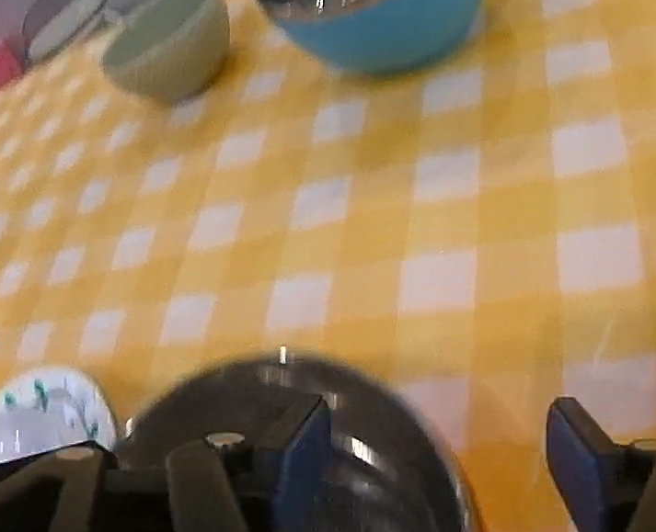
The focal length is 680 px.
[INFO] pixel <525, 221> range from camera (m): 0.26
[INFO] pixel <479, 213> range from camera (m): 0.28
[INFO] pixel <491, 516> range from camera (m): 0.20
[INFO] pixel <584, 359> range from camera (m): 0.22
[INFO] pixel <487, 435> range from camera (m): 0.22
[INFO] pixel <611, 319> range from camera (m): 0.22
